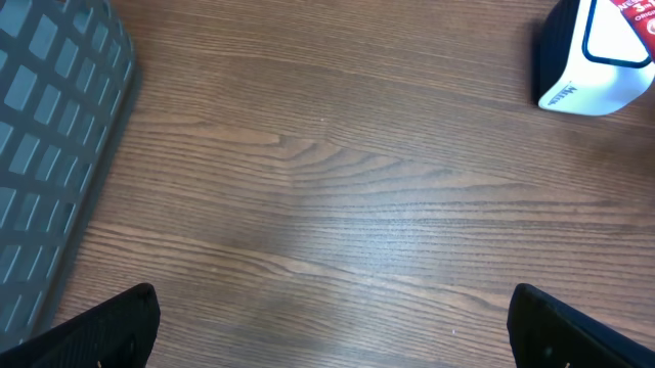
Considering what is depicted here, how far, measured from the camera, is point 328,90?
1.213 feet

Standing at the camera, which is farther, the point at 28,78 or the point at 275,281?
the point at 275,281

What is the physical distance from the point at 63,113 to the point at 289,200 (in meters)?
0.194

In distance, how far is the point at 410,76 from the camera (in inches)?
14.95

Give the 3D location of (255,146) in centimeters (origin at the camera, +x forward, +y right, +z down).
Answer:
(35.0, -7.7, -4.1)

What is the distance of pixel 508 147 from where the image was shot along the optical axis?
367 millimetres

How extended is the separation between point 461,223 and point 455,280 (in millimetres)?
58

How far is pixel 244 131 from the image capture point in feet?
1.159

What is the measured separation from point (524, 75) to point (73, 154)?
1.522ft

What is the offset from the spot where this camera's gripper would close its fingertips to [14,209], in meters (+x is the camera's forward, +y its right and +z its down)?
(0.119, -0.204, -0.018)

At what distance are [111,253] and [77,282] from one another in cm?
3.9

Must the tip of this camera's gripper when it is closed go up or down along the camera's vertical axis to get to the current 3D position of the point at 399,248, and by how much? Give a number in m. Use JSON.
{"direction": "down", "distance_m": 0.030}

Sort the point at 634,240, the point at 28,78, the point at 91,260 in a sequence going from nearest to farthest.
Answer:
the point at 28,78, the point at 91,260, the point at 634,240

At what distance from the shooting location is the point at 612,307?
335 mm

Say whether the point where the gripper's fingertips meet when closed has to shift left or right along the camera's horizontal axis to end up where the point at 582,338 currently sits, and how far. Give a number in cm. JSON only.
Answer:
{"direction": "right", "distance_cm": 5.1}

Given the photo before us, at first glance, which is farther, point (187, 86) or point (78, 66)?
point (187, 86)

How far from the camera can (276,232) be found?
33.2 cm

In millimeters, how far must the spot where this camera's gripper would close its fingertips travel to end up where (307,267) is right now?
236

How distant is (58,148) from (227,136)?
145mm

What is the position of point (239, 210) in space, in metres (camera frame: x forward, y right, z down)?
(0.335, -0.089, 0.025)

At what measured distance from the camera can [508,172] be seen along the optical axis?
1.184ft

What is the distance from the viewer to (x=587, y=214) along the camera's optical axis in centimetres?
35.5

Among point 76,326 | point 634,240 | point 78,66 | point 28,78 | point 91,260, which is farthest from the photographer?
point 634,240

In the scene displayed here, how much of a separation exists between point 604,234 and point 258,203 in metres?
0.368

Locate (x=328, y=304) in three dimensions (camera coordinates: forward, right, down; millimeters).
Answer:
(319, -1, 114)

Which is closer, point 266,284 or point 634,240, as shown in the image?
point 266,284

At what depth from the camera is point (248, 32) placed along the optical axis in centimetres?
38.1
